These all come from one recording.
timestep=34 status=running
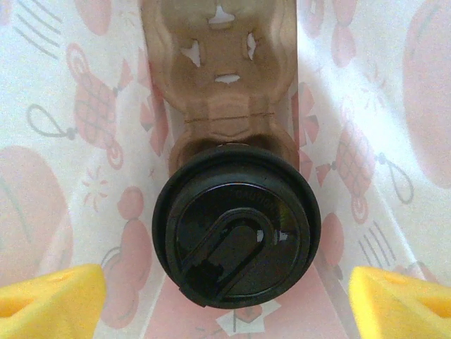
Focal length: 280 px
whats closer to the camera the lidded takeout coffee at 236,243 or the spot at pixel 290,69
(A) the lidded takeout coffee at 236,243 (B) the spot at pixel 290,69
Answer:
(A) the lidded takeout coffee at 236,243
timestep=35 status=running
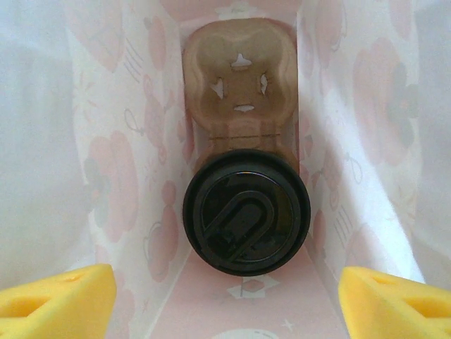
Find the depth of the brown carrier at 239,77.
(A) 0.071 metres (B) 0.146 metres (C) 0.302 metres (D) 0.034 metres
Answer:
(C) 0.302 metres
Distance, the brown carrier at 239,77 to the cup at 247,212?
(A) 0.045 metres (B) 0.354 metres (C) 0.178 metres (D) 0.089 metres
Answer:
(C) 0.178 metres
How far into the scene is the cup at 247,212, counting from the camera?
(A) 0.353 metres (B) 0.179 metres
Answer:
(B) 0.179 metres
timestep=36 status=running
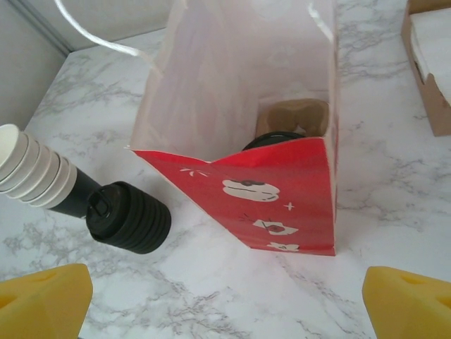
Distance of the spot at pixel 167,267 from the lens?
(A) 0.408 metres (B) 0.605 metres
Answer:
(A) 0.408 metres
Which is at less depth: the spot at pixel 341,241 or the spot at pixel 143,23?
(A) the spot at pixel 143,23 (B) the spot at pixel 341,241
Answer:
(B) the spot at pixel 341,241
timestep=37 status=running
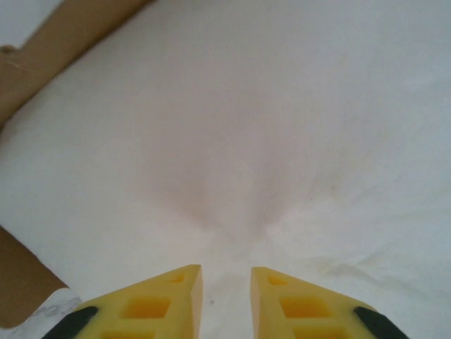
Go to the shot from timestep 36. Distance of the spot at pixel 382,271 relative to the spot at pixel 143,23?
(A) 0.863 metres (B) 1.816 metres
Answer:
(A) 0.863 metres
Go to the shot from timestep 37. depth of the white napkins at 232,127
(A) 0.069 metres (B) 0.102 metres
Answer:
(B) 0.102 metres
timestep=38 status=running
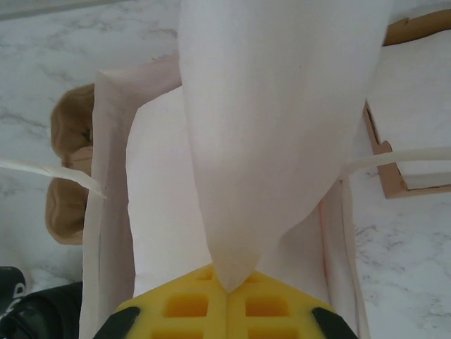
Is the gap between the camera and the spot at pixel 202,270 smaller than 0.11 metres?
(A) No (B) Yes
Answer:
(B) Yes
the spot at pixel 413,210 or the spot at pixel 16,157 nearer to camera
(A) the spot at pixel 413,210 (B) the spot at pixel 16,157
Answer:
(A) the spot at pixel 413,210
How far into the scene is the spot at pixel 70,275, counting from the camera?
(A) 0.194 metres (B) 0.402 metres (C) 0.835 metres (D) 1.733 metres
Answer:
(B) 0.402 metres
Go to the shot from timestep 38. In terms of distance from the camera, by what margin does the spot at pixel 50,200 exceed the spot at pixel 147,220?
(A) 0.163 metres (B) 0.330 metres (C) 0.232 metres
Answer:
(C) 0.232 metres
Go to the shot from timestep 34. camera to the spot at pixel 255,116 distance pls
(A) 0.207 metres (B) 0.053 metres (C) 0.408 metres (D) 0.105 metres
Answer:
(A) 0.207 metres
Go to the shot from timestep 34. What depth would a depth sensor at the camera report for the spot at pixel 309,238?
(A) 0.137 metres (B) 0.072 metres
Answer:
(A) 0.137 metres
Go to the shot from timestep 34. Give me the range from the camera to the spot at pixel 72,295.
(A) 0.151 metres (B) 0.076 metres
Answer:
(B) 0.076 metres
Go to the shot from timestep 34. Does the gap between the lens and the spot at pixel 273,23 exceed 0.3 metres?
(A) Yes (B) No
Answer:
(B) No
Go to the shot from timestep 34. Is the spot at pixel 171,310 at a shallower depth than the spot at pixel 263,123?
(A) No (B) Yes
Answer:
(B) Yes
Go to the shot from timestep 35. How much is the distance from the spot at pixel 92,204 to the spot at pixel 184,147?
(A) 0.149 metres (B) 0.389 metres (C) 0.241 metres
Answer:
(A) 0.149 metres
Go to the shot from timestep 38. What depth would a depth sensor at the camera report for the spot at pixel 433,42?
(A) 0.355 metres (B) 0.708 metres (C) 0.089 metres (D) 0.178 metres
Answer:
(A) 0.355 metres
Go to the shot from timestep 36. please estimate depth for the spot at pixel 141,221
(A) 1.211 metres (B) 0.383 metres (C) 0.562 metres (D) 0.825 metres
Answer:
(B) 0.383 metres
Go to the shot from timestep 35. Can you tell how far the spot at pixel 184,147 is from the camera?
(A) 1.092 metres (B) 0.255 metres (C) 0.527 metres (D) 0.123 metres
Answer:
(B) 0.255 metres
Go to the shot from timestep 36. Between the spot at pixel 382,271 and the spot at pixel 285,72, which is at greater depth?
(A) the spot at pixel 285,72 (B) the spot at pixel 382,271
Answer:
(A) the spot at pixel 285,72
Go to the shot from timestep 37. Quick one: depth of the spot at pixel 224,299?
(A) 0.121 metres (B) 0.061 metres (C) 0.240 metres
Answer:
(A) 0.121 metres
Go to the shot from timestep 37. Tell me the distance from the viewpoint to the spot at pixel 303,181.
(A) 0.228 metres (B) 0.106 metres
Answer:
(B) 0.106 metres
